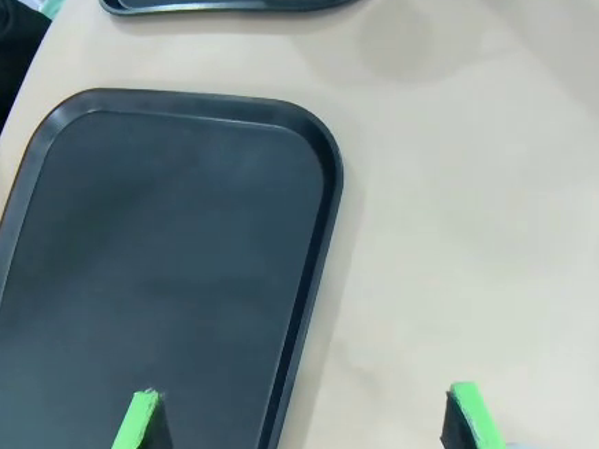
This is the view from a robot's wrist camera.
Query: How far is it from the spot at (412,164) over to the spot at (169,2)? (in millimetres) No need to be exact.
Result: Around 257 mm
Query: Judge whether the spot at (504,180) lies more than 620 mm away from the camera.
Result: No
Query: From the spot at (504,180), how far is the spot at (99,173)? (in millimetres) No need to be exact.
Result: Around 289 mm
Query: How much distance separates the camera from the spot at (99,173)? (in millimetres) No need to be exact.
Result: Around 359 mm
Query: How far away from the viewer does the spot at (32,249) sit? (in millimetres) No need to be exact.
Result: Around 356 mm
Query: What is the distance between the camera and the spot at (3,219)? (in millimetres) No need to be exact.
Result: Around 360 mm
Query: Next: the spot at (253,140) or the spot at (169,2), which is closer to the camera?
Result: The spot at (253,140)
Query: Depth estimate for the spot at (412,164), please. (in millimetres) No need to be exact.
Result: Around 309 mm
